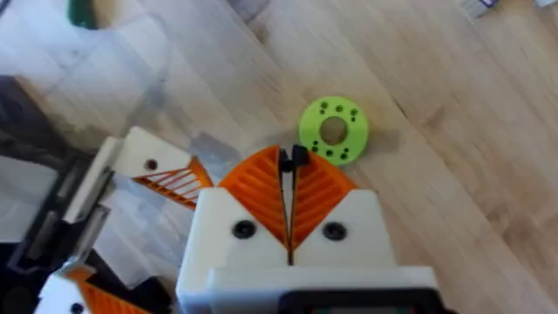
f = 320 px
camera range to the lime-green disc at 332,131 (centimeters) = 41.3
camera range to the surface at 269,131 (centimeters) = 41.9
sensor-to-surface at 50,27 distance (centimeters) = 41.9
